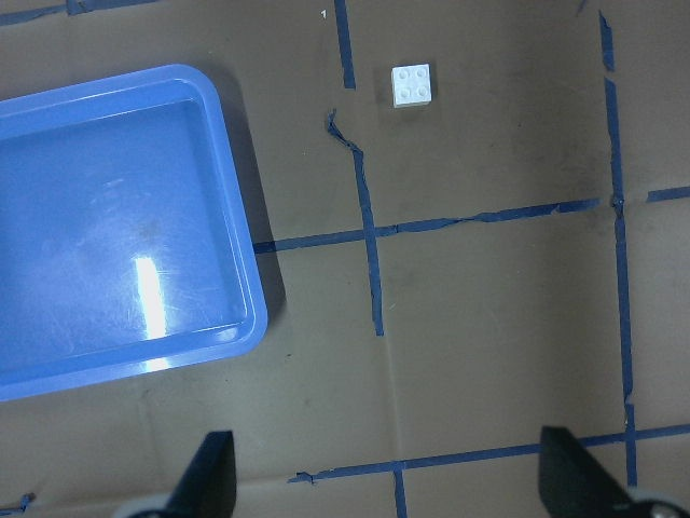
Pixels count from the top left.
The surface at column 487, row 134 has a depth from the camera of 18.4 inches.
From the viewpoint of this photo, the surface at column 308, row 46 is 18.0 inches away.
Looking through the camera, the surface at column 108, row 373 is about 18.5 inches away.
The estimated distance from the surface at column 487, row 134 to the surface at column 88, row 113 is 14.5 inches.
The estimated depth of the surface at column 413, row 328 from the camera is 19.4 inches.
